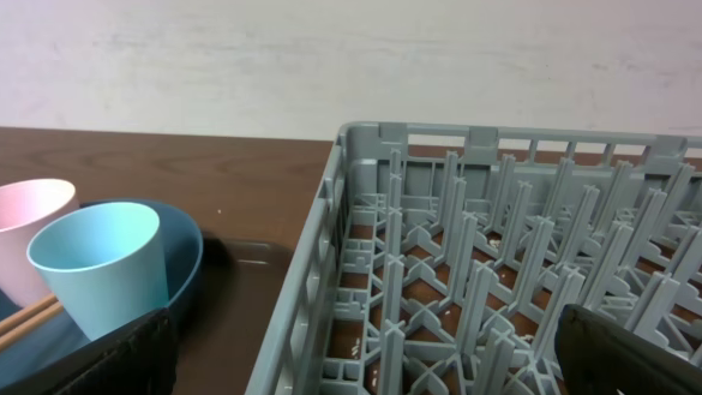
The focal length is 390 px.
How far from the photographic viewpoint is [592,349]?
0.253 ft

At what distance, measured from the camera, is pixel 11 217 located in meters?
0.307

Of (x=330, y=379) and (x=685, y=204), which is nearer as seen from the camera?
(x=330, y=379)

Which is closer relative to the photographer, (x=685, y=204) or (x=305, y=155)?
(x=685, y=204)

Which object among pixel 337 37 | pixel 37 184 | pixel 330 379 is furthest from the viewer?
pixel 337 37

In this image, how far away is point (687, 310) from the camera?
1.011ft

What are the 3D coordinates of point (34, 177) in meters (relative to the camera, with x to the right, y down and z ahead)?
(-0.415, -0.027, 0.513)

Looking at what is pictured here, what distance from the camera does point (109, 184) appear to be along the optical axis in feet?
1.634

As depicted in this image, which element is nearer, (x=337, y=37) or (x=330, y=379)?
(x=330, y=379)

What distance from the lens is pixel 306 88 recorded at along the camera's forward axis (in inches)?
22.77

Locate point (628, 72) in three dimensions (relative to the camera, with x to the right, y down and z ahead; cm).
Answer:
(37.6, -16.9, 51.7)

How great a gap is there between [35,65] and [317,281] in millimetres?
642

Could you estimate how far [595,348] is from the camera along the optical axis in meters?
0.076

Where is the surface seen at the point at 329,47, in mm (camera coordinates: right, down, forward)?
(-30, -210, 546)

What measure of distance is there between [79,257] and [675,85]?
2.324 feet

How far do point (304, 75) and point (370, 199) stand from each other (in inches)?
9.64

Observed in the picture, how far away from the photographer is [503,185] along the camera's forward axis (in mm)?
394

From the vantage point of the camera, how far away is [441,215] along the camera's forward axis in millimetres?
403

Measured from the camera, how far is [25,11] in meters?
0.567

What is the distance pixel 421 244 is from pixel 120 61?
530mm

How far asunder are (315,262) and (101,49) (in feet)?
1.799

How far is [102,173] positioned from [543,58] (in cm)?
61.3

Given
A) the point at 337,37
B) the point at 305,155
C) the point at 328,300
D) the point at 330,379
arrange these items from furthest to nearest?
the point at 305,155 > the point at 337,37 > the point at 328,300 > the point at 330,379
